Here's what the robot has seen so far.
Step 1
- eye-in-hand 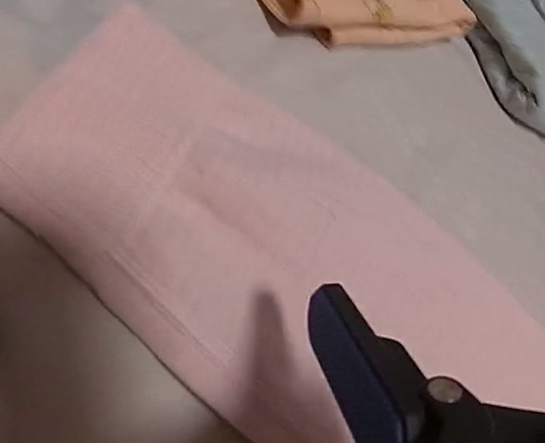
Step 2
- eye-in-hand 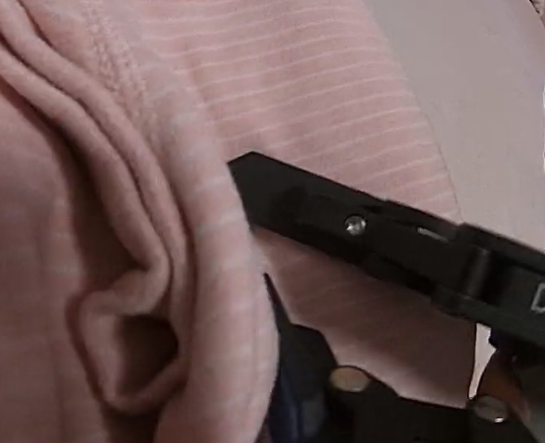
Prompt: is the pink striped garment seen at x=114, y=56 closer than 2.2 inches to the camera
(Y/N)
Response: N

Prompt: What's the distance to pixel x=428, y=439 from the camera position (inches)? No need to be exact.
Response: 3 inches

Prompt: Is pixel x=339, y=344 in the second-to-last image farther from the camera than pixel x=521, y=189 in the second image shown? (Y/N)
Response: N

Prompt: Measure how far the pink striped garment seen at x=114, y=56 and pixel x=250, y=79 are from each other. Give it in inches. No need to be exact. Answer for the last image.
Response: 2 inches

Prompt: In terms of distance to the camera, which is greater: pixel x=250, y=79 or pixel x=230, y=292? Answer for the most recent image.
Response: pixel x=250, y=79

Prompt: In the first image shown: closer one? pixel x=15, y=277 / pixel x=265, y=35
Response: pixel x=15, y=277

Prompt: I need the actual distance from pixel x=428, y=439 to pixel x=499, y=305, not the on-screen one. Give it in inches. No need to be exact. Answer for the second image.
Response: 1 inch

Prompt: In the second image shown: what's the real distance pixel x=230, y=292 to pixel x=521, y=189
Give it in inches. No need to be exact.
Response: 14 inches

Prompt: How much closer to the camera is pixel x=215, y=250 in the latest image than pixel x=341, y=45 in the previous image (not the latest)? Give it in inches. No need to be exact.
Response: 5 inches

